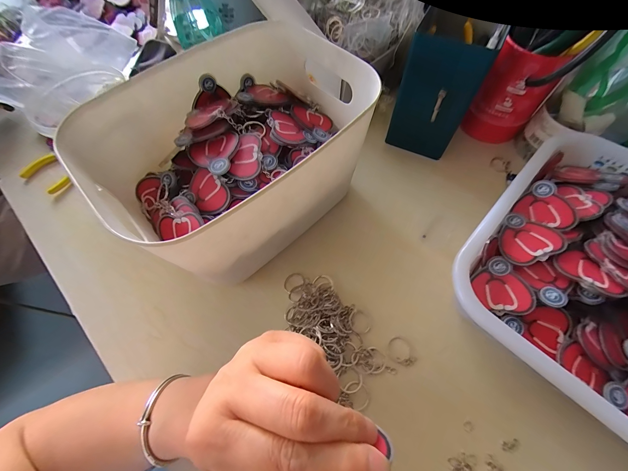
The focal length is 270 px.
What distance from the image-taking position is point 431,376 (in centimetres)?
26.2

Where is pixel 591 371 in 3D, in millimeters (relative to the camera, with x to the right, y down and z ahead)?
(225, 110, 216)

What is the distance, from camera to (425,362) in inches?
10.54

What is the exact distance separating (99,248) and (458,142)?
534 millimetres

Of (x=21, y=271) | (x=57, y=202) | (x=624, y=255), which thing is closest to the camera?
(x=624, y=255)

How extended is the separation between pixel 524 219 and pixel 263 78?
323 millimetres

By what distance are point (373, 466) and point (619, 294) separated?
255 millimetres

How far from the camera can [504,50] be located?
0.310 metres

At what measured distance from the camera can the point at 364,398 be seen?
0.255 metres

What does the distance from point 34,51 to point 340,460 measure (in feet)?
1.496

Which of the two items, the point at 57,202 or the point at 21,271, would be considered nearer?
the point at 57,202

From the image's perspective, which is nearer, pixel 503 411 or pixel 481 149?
pixel 503 411

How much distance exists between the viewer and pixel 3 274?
1.897 feet

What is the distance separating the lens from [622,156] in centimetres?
28.6

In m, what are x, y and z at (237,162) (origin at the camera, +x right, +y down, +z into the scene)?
(-0.075, -0.071, 0.260)

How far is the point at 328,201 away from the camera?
1.019 feet

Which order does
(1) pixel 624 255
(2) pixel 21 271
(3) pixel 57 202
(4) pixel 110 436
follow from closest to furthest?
1. (4) pixel 110 436
2. (1) pixel 624 255
3. (3) pixel 57 202
4. (2) pixel 21 271

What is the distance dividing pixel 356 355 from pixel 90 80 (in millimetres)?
491

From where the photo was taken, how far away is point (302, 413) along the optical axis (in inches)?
4.21

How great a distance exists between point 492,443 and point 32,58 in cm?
59.9

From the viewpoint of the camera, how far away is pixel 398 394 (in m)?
0.258

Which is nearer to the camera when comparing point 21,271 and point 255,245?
point 255,245

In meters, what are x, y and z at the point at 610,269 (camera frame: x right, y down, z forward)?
(0.252, 0.029, 0.227)
